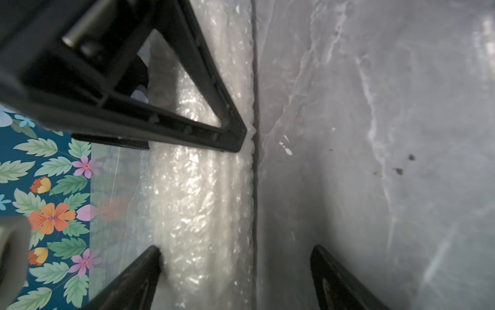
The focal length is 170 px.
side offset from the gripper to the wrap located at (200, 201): left 2.2 cm
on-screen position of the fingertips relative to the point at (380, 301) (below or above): above
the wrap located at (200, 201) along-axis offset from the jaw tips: 1.2 cm
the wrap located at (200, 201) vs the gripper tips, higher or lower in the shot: higher
